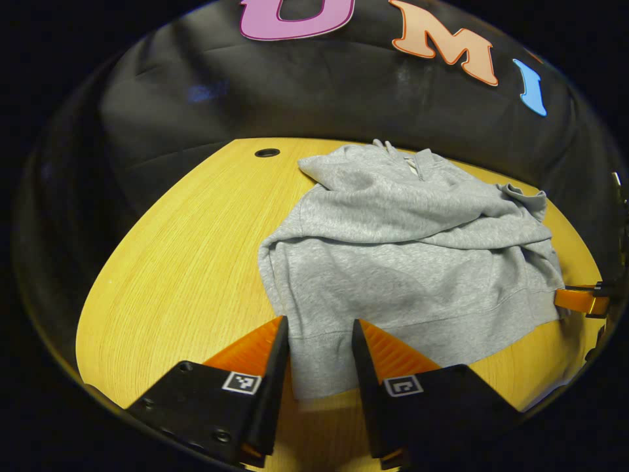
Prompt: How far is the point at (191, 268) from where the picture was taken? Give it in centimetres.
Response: 18.5

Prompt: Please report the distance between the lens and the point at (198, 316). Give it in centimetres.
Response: 14.8

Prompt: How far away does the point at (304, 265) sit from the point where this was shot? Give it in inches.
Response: 7.0

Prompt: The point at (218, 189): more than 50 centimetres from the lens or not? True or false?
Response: false

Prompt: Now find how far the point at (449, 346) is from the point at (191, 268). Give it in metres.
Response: 0.246

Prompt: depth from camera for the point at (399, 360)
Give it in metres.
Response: 0.081

